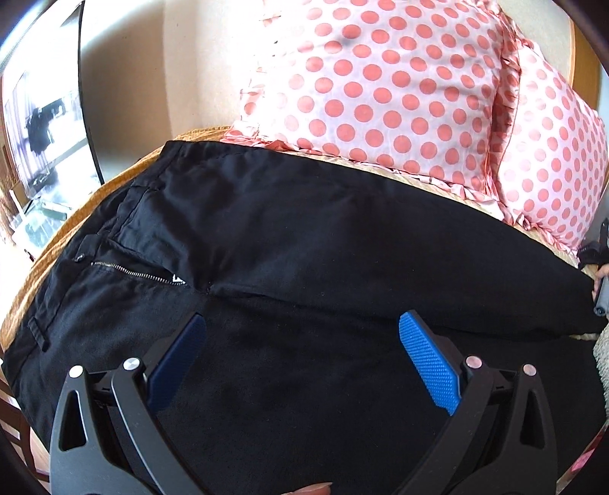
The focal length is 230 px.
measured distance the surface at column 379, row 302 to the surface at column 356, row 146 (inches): 11
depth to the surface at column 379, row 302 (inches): 6
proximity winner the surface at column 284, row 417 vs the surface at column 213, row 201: surface at column 284, row 417
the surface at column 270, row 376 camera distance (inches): 5
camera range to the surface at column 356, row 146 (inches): 14
